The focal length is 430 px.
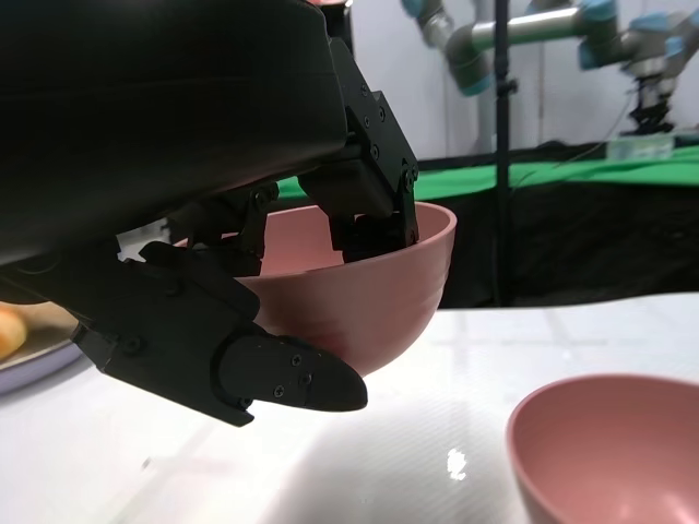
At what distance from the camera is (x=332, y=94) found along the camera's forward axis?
0.280ft

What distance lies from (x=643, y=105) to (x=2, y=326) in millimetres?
1395

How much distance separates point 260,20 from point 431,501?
230 mm

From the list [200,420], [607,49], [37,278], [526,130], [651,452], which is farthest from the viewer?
[526,130]

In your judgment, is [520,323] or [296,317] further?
[520,323]

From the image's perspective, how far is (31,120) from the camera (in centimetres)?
4.9

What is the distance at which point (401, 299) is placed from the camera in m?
0.138

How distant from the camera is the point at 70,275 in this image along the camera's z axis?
0.246ft

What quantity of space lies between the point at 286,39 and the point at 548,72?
81.45 inches

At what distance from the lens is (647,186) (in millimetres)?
751

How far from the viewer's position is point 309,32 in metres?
0.080

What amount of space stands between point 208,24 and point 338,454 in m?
0.253

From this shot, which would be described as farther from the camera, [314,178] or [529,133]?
[529,133]

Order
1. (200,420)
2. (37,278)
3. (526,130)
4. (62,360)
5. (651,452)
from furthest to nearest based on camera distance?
(526,130), (62,360), (200,420), (651,452), (37,278)

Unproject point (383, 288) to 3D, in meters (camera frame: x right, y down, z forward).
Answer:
(0.009, 0.008, 0.131)

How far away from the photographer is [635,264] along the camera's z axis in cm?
78.2

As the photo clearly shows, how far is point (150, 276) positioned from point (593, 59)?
1337mm

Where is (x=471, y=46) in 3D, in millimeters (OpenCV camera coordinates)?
(346, -646, 1287)

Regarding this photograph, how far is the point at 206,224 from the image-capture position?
0.478ft

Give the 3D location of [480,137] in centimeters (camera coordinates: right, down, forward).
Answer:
(51.4, -51.7, 178.6)

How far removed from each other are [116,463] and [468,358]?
27.0cm

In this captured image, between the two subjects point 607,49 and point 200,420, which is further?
point 607,49

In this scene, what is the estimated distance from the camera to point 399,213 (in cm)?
13.8
